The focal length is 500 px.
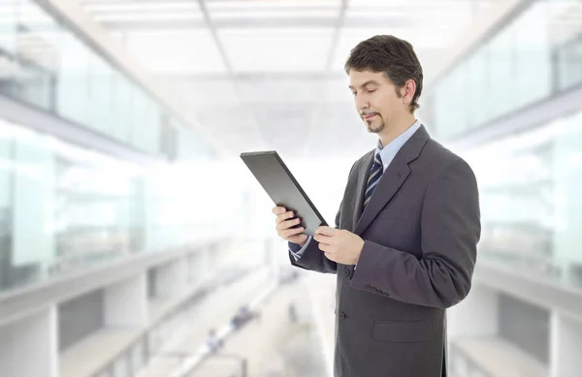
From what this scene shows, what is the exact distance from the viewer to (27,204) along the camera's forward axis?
2.57 metres

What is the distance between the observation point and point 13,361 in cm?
289

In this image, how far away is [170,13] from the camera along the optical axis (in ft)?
10.7

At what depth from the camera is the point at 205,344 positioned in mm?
5660

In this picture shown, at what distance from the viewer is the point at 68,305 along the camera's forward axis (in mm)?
4211

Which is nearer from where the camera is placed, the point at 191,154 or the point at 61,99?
the point at 61,99

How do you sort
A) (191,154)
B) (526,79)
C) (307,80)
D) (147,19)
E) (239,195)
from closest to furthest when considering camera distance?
(526,79) < (147,19) < (307,80) < (191,154) < (239,195)

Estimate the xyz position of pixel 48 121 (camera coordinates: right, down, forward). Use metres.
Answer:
(-1.32, -0.36, 2.74)

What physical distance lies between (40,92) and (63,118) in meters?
0.36

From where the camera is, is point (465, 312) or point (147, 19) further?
point (465, 312)

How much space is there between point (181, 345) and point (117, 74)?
347cm

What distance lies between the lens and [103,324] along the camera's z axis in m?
4.96

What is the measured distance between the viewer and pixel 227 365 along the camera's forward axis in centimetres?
471

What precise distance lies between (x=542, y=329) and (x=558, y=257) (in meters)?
1.43

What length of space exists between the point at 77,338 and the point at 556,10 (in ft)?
13.9

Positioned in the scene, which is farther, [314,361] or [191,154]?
[191,154]

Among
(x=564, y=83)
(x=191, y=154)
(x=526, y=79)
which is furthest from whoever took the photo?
(x=191, y=154)

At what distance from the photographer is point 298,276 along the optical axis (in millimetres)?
9703

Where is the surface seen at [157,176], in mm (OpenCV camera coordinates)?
(-1426, -124, 5379)

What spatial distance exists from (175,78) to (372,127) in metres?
4.19

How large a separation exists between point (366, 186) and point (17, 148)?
82.7 inches

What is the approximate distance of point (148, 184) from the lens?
5.06m

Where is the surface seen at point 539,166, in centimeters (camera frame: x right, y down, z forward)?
(134, -12, 272)
